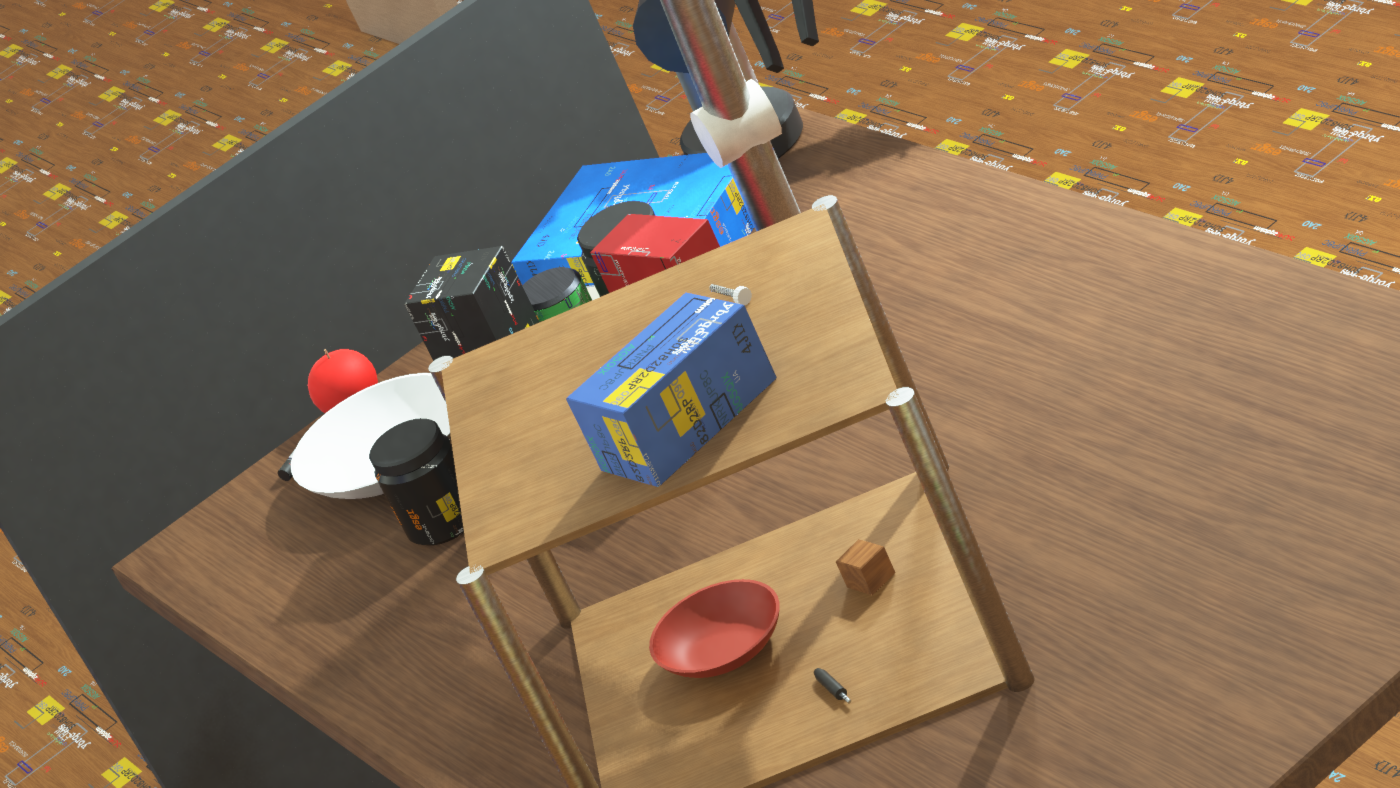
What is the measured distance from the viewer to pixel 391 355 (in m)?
3.59

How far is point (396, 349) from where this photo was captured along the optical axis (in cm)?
358.9

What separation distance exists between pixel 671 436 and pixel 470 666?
493 millimetres

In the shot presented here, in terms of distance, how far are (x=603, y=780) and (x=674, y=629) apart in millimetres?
160

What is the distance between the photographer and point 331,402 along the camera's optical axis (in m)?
3.12

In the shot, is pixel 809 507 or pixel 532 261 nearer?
pixel 809 507

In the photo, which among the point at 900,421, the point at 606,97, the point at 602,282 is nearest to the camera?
the point at 900,421

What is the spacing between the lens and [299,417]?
139.37 inches

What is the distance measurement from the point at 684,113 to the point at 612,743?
2.96m

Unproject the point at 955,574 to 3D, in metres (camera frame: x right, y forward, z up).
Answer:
(0.204, 2.550, -0.144)

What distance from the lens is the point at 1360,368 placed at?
2.58 metres

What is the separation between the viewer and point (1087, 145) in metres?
4.81

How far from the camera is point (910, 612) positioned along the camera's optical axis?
2.53 meters

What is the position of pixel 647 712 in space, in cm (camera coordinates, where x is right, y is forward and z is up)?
(-4.2, 255.6, -25.5)

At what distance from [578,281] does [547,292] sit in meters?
0.03

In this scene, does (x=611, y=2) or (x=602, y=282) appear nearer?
(x=602, y=282)

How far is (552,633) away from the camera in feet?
8.89
